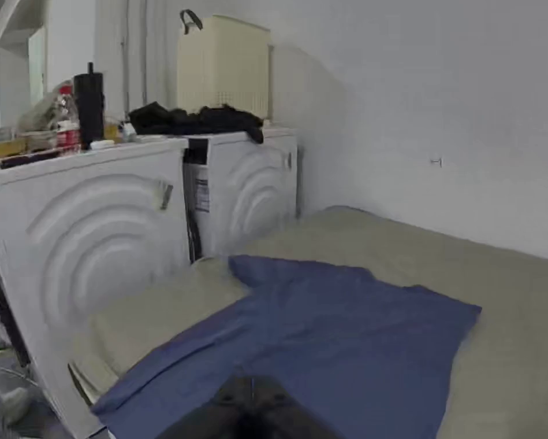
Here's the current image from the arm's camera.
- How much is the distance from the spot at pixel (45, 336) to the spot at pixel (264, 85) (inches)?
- I get 52.8in.
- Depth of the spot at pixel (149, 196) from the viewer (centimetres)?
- The depth is 83.4cm.
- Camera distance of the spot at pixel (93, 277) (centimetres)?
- About 72.4cm.
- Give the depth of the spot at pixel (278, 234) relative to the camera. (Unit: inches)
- The spot at pixel (278, 234) sits about 42.8in away.
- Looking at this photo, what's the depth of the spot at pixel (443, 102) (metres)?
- The spot at pixel (443, 102) sits about 1.137m away.
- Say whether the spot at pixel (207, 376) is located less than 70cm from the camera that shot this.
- yes
